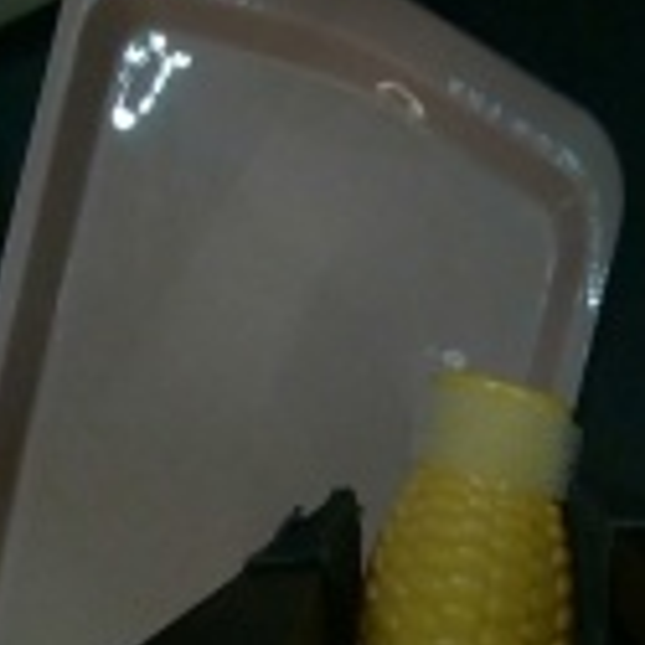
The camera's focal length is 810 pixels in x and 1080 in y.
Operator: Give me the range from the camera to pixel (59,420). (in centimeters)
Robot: 22.6
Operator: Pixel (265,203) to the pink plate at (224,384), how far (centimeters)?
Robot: 3.7
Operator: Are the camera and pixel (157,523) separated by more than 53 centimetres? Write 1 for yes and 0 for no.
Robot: 0
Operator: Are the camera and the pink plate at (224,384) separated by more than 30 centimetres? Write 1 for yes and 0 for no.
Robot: 0
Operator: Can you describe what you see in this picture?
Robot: A dim close-up shows a yellow, bumpy object resembling a corn cob with a pale band near its end, between dark gripper jaws over a shiny, pale tray with a raised rim.
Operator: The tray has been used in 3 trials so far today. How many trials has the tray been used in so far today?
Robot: 3 trials
